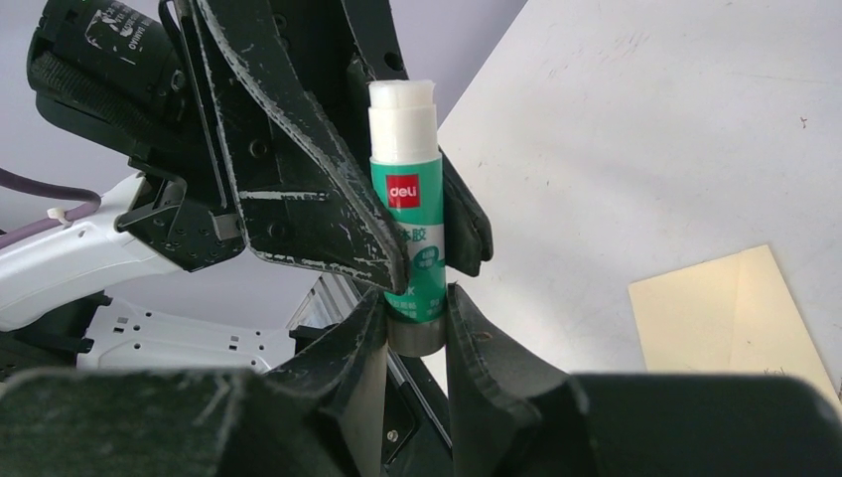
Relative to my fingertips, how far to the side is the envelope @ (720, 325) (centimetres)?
Estimate: 23.6 centimetres right.
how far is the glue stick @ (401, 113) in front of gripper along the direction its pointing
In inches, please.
Close to 0.5 inches.
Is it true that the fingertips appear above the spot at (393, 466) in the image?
Yes.
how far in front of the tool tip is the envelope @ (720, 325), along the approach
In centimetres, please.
Approx. 8.1 centimetres.
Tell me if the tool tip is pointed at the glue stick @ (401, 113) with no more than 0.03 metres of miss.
No
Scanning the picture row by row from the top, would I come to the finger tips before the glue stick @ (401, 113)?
No.
